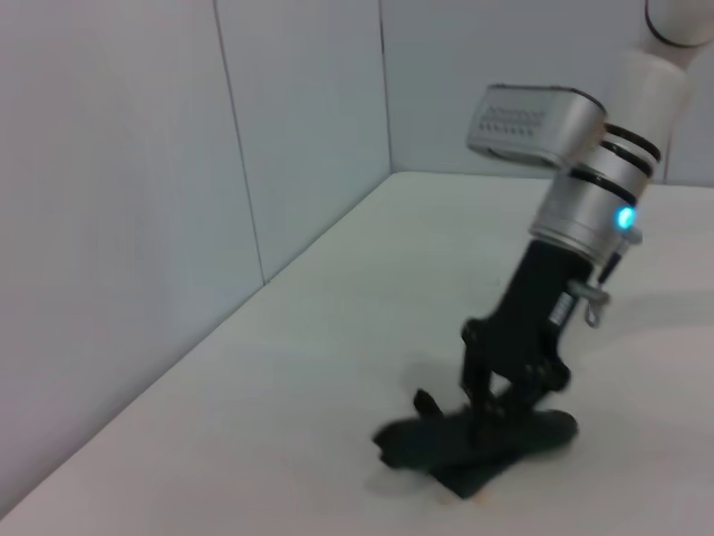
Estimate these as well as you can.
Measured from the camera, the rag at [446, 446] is 17.9 inches away.
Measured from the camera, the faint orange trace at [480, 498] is 18.5 inches away.
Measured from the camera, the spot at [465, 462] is 18.2 inches away.
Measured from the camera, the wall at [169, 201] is 24.4 inches away.
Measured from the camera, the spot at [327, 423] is 21.9 inches away.
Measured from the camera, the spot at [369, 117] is 38.4 inches away.
